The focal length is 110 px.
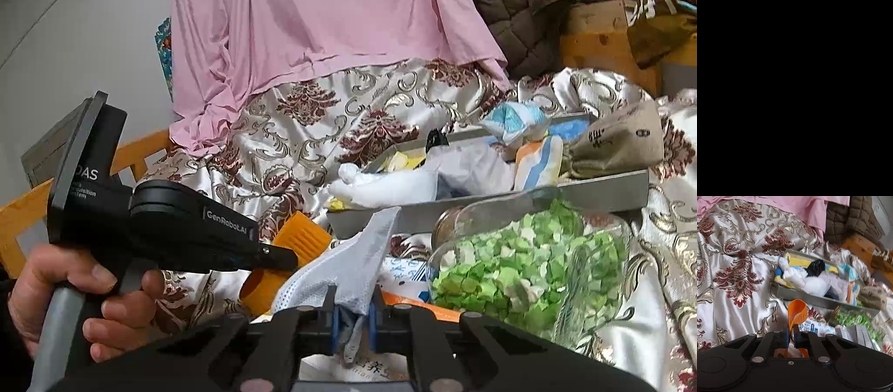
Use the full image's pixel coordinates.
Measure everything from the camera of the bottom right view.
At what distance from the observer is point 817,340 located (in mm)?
84

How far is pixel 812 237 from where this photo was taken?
597 millimetres

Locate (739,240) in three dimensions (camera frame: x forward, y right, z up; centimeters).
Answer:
(32.7, -19.1, 19.2)

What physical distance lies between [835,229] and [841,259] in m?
0.290

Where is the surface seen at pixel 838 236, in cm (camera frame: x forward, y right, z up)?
(69.0, 30.7, 41.1)

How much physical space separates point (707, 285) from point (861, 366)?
234 millimetres

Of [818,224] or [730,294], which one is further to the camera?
[818,224]

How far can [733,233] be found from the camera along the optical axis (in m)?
0.323

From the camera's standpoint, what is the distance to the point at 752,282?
25.3 cm

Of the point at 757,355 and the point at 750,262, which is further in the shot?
the point at 750,262

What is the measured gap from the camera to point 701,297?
0.140m

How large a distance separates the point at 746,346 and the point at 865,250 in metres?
0.770

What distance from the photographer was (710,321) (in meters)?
0.129

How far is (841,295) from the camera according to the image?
28.8 cm

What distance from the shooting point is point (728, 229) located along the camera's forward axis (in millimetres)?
311

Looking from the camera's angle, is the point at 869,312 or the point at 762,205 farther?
the point at 762,205

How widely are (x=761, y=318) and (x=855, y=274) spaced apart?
0.322 m
